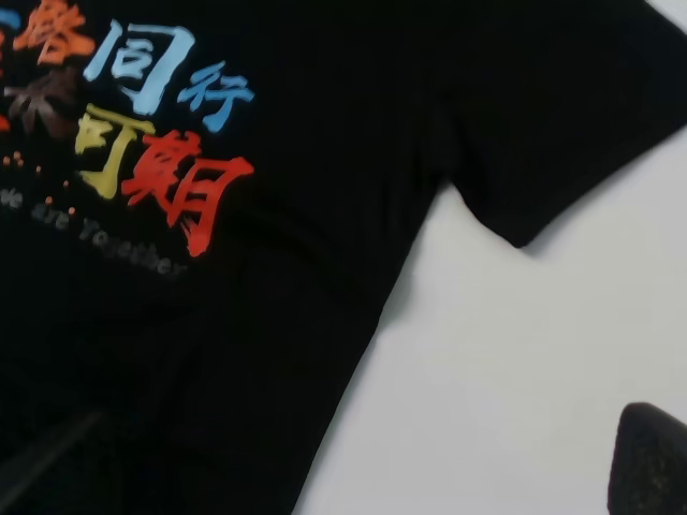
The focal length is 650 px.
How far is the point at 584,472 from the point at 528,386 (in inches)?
2.02

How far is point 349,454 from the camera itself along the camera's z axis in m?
0.353

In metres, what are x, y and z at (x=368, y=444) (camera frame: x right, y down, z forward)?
(0.012, 0.100, 0.353)

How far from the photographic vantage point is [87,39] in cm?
40.2

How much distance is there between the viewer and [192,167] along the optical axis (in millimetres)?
386

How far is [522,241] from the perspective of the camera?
1.223 feet

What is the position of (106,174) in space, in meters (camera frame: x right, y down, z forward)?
(-0.140, -0.050, 0.386)

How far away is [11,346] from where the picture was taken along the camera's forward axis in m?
0.369

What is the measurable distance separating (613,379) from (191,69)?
301 millimetres

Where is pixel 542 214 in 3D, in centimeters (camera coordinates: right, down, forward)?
(11.3, -2.6, 37.6)

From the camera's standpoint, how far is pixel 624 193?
37.7 centimetres

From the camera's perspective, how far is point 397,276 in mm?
371

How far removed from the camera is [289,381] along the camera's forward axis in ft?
1.183

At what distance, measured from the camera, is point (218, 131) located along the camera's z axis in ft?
1.286

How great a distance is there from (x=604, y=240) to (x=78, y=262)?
0.977 feet

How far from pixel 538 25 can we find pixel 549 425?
23.8 centimetres

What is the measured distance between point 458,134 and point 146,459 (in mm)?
254

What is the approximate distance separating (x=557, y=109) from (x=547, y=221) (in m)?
0.070
